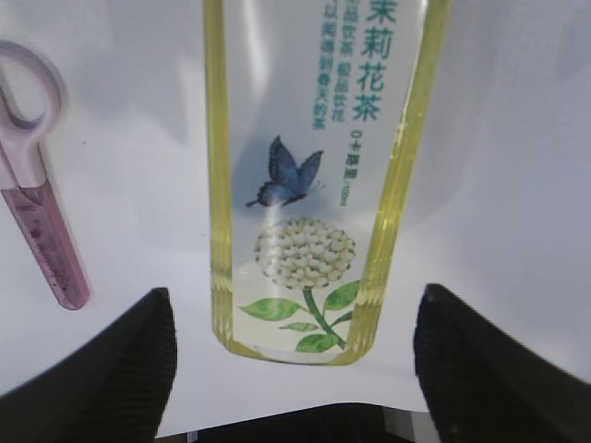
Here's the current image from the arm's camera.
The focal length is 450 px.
What's the approach-axis offset to the bottle at pixel column 319, row 85 from the fingertips? -> 0.005 m
Is the blue butterfly at pixel column 288, row 186 on the gripper's line, within 0.012 m? (yes/no) -> No
how far till the fingertips are even with the blue butterfly at pixel column 288, row 186 -> 0.009 m
pointing at the bottle at pixel column 319, row 85: required horizontal and vertical move -> Right 0.006 m / up 0.055 m
